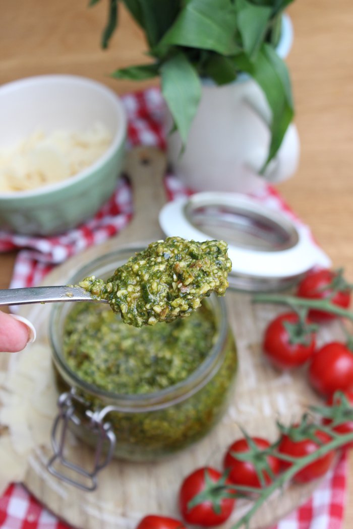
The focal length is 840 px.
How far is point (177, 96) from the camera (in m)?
0.507
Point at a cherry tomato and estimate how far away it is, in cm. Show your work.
Location: (287, 344)
Opposite edges: (281, 314), (293, 367)
Apparent size = √((293 − 281)² + (367 − 314)²) = 54 px
Real size ≈ 3.3 cm
Depth = focal length × real size / apparent size = 840 × 3.3 / 54 = 51.3 cm
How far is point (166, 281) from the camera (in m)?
0.398
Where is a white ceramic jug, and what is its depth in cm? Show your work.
Location: (234, 137)
Opposite edges: (195, 190), (291, 26)
Apparent size = √((291 − 195)² + (190 − 26)²) = 190 px
Real size ≈ 12.9 cm
Depth = focal length × real size / apparent size = 840 × 12.9 / 190 = 57.0 cm
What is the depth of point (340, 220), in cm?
59.5
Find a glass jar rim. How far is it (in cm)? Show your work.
Location: (151, 397)
Opposite edges: (55, 304), (203, 386)
Apparent size = √((203 − 55)² + (386 − 304)²) = 169 px
Real size ≈ 9.1 cm
Depth = focal length × real size / apparent size = 840 × 9.1 / 169 = 45.2 cm
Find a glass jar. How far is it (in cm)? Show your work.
Location: (146, 410)
Opposite edges: (51, 340), (216, 421)
Apparent size = √((216 − 51)² + (421 − 340)²) = 184 px
Real size ≈ 10.1 cm
Depth = focal length × real size / apparent size = 840 × 10.1 / 184 = 46.1 cm
